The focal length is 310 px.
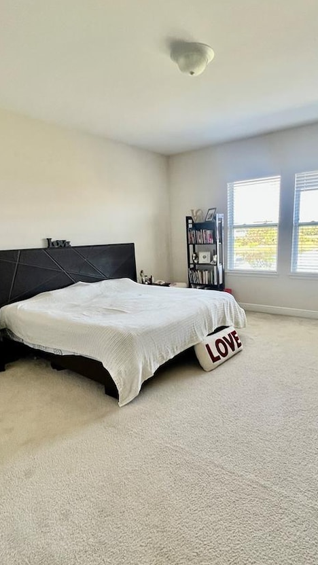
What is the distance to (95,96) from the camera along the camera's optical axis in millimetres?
3143

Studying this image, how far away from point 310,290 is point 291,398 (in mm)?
2417

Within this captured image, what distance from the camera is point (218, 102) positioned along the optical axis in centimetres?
331

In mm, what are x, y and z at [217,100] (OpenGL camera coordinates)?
(611, 1819, -3256)

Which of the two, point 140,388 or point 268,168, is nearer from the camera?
point 140,388

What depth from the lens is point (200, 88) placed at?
2996 mm

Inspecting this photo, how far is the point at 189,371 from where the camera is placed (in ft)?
9.15

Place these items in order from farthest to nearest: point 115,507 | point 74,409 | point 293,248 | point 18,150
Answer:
point 293,248 → point 18,150 → point 74,409 → point 115,507

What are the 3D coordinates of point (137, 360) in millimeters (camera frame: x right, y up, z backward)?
(-150, -584, -2225)

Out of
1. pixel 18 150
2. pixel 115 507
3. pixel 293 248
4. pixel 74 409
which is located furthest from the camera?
pixel 293 248

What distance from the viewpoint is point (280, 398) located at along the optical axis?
2167mm

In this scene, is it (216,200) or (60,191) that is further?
(216,200)

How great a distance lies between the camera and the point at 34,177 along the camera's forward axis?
3.73 m

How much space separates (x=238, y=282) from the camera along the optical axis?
4.88 m

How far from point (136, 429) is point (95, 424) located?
30 cm

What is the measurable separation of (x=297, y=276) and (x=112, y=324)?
2.99m

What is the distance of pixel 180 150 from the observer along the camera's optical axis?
5165mm

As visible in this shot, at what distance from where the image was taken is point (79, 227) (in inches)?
165

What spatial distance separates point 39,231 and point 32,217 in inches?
6.7

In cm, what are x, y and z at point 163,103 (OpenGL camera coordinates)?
(6, 180, -330)

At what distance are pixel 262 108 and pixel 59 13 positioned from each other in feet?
7.34

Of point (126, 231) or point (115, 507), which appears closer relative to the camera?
point (115, 507)

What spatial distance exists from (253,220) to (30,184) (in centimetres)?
302
